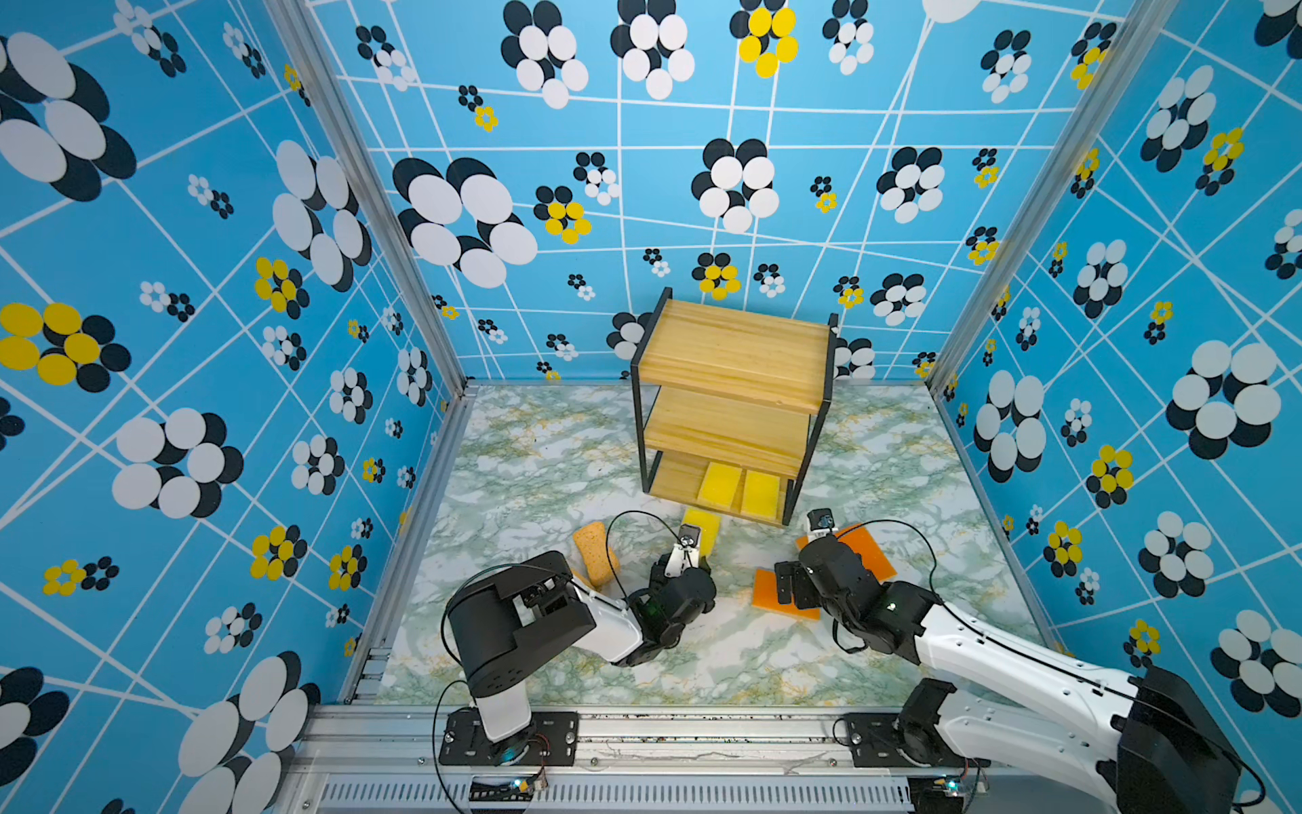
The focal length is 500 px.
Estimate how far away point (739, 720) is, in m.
0.783
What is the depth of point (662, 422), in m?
0.936
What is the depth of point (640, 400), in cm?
80.2
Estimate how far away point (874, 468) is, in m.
1.070
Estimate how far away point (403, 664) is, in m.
0.828
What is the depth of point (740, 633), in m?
0.858
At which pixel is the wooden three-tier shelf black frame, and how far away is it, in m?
(714, 384), 0.755 m
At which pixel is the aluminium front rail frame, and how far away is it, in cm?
(634, 759), 73.9 cm
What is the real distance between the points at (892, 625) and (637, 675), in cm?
43.0
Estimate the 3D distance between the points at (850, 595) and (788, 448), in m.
0.313
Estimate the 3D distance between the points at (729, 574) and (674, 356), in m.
0.420
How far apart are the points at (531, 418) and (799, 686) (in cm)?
77.4
